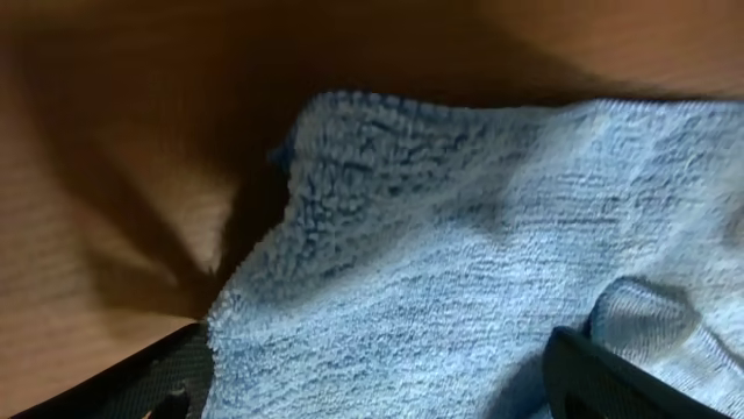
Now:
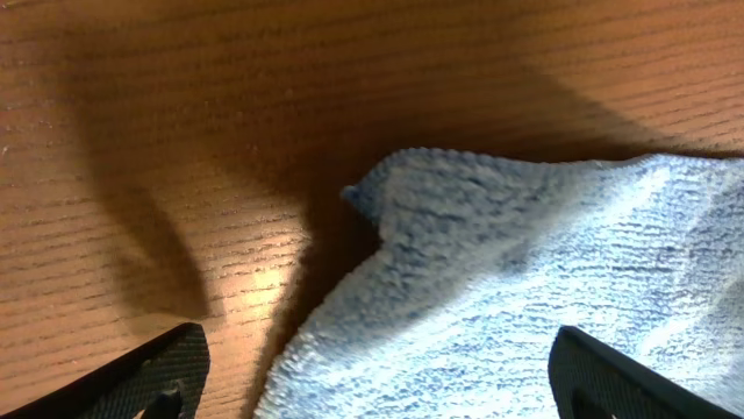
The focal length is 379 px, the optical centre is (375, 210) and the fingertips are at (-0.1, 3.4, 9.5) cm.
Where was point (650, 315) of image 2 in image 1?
[598, 268]
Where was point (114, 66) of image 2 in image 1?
out of view
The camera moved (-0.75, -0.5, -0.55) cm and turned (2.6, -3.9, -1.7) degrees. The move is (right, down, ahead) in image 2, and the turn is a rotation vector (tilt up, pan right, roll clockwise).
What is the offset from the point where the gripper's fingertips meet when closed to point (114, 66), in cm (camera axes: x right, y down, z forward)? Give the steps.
In image 1: out of view, so can't triangulate
Depth ≈ 7.9 cm
Right of the camera = (x − centre x) × depth ÷ focal length = (114 − 375) × 7.9 ÷ 379 = -5.4 cm
Down from the camera = (y − centre y) × depth ÷ focal length = (66 − 210) × 7.9 ÷ 379 = -3.0 cm
From the fingertips = (right, down, depth) − fingertips = (-5.4, -3.0, 7.9) − (-0.1, 3.4, 9.5) = (-5.3, -6.4, -1.6) cm
Between the fingers? no
